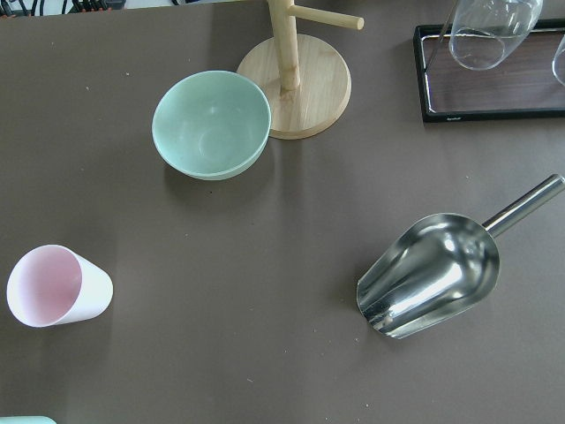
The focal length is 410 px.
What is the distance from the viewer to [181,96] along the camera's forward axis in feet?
1.577

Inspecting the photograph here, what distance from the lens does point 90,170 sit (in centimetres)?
51.1

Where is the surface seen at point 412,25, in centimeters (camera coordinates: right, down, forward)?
(17.2, -24.7, 54.4)

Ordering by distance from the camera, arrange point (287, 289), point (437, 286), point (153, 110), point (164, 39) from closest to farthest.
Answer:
point (437, 286), point (287, 289), point (153, 110), point (164, 39)

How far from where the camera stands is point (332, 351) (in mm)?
426

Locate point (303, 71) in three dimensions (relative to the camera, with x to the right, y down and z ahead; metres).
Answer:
(0.025, -0.178, 0.520)

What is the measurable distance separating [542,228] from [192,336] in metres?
0.401

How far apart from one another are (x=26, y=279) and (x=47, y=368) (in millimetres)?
109

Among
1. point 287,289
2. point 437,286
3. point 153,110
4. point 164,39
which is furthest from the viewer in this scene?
point 164,39

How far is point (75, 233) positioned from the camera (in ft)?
1.596

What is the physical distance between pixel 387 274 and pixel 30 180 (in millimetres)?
446

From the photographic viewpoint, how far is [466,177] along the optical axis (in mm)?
474

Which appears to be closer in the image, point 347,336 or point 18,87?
point 347,336

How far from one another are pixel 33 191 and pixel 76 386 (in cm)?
24.1

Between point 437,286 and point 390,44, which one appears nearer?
point 437,286

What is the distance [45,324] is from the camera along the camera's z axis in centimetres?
37.6

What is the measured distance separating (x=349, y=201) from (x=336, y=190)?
0.020 meters

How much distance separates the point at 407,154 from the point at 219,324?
293mm

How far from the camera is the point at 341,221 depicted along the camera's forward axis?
18.43 inches

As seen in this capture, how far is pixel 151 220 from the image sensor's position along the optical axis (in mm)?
485

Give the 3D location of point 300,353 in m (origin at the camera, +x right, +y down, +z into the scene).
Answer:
(0.018, 0.150, 0.428)

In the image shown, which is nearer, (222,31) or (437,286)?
(437,286)

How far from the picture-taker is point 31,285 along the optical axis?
1.346 feet
